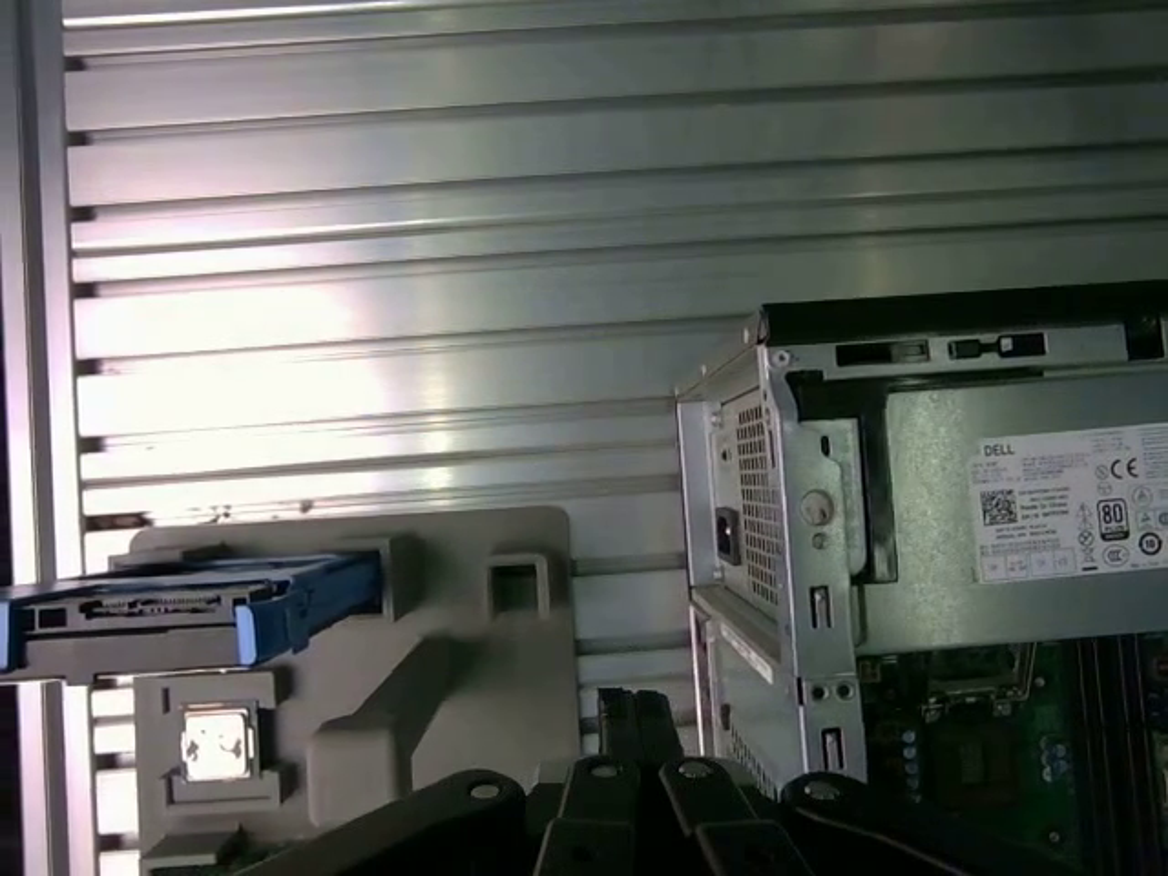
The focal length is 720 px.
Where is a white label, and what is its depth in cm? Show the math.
Location: (1068, 502)
Endpoints: (1067, 434), (1079, 574)
Size in pixels = sqrt((1079 - 1067)^2 + (574 - 434)^2) = 141 px
True size: about 4.1 cm
Depth = focal length * true size / size in pixels = 720 * 4.1 / 141 = 20.9 cm
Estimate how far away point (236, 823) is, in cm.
34.5
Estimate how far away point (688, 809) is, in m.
0.10
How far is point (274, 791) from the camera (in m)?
0.34
